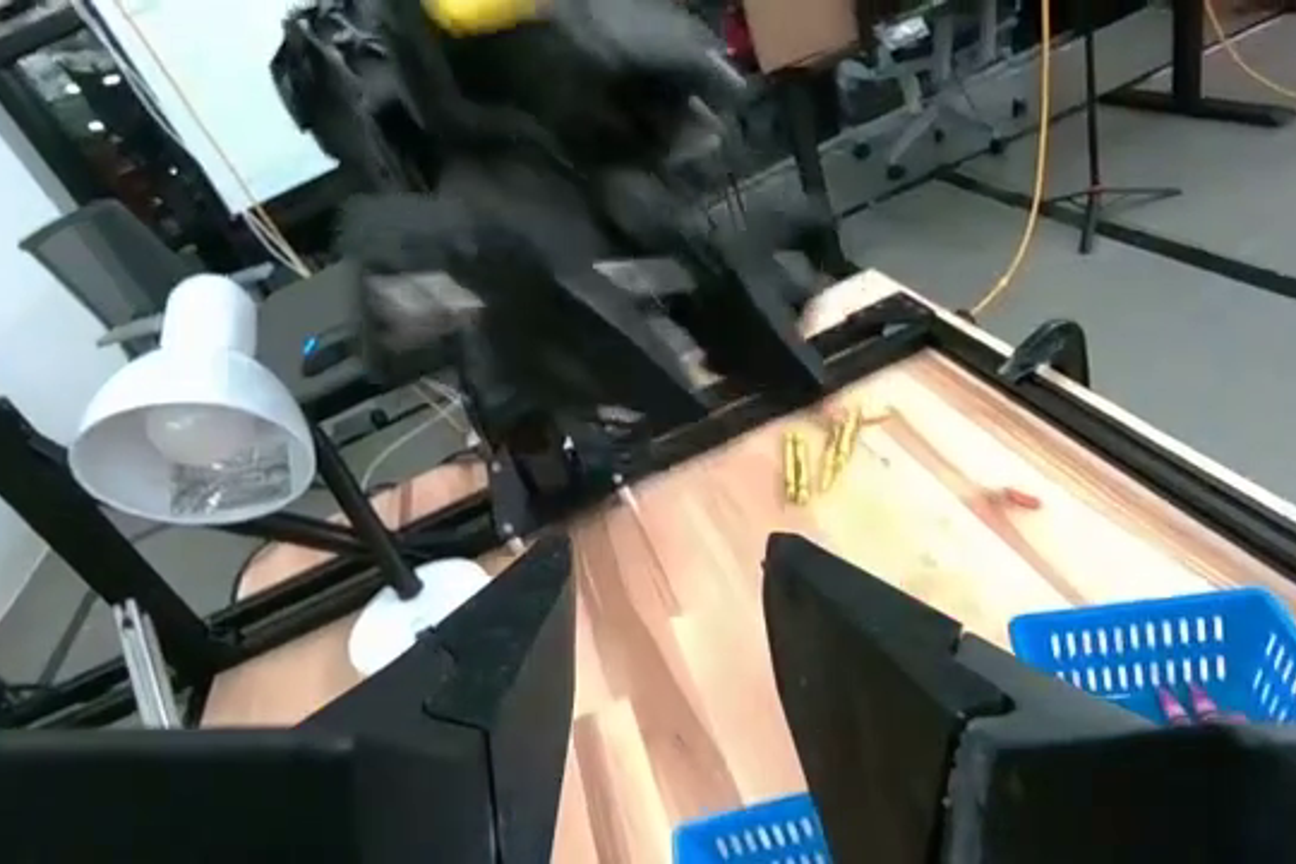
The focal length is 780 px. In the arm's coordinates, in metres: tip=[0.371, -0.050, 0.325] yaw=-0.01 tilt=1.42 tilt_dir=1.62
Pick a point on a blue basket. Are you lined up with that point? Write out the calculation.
Blue basket: at (1220, 639)
Going straight down, the gripper lands: below the picture
Offset right in the picture ≈ 0.192 m
Offset up in the picture ≈ 0.186 m
Picture right, in the arm's axes = (cos(yaw), sin(yaw)) = (cos(-0.01), sin(-0.01)) = (1.000, -0.010)
Picture up, in the arm's axes = (-sin(yaw), cos(yaw)) = (0.010, 1.000)
Move = offset right · picture right + offset up · picture up = 0.192 · (1.000, -0.010) + 0.186 · (0.010, 1.000) = (0.194, 0.184) m
New position = tip + move = (0.371, -0.050) + (0.194, 0.184) = (0.565, 0.134) m
Distance to move = √(0.194² + 0.184²) = 0.267 m
Lined up (within 0.02 m)? 0.267 ≥ 0.02, so no
